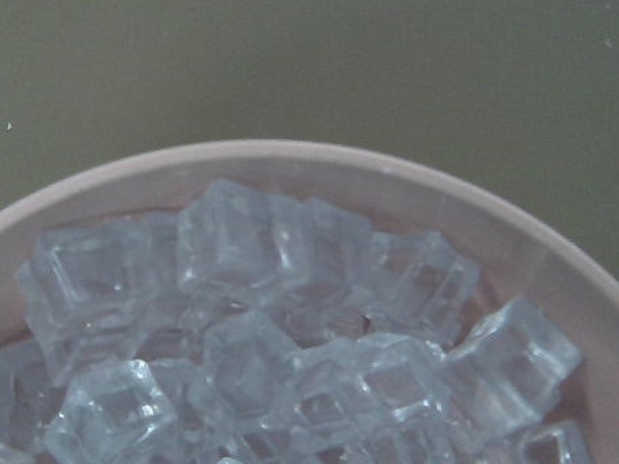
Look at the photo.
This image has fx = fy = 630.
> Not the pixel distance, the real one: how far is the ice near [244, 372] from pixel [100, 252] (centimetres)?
Between the ice near [244, 372] and pixel [100, 252], the distance is 5 centimeters.
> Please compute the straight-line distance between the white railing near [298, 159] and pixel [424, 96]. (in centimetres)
I can't tell, because I don't see any white railing.
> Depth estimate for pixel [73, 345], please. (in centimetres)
Measured from the camera, pixel [73, 345] is 14 centimeters away.
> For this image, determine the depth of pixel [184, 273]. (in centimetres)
Measured from the camera, pixel [184, 273] is 13 centimeters away.
